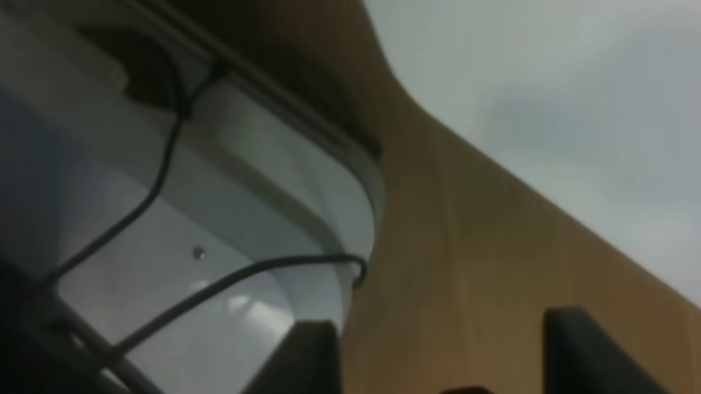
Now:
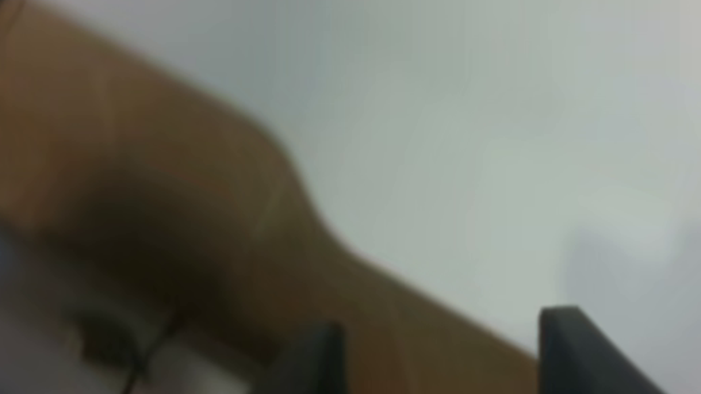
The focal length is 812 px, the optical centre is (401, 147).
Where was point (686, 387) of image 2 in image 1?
out of view
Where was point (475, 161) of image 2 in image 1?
[558, 53]
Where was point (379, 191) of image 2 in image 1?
[450, 73]
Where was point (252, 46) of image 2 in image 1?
out of view
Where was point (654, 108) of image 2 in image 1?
out of view
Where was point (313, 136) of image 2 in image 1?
[385, 4]
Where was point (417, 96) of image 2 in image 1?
out of view
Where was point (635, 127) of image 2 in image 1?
out of view
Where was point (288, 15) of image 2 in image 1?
out of view
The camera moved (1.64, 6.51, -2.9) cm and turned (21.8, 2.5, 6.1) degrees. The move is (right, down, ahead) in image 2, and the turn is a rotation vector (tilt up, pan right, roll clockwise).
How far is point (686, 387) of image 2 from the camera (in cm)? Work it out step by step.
Same point in image 1: out of view, so can't triangulate
Depth by eye ≈ 29.0 cm
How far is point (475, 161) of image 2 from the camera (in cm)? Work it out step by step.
Same point in image 1: (558, 53)
Lens distortion: small
With the camera's turn undone = (558, 53) rotated by (-21.8, -2.5, -6.1) degrees = (530, 352)
Disparity in y = 352 - 161 = 191 px
Pixels from centre = 352 - 147 = 205 px
Depth = (focal length × move down - pixels from centre × move ahead) / disparity = (812 × 6.51 - 205 × (-2.9)) / 191 = (5286.12 - (-594.5)) / 191 = 5880.62 / 191 = 30.8 cm
